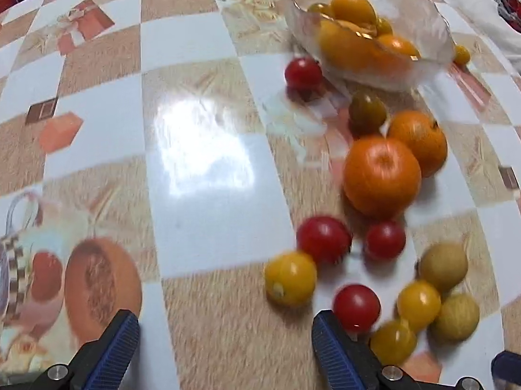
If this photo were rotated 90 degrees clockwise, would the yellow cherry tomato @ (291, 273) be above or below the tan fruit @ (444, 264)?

above

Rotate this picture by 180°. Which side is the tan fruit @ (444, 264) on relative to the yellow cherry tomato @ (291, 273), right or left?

left

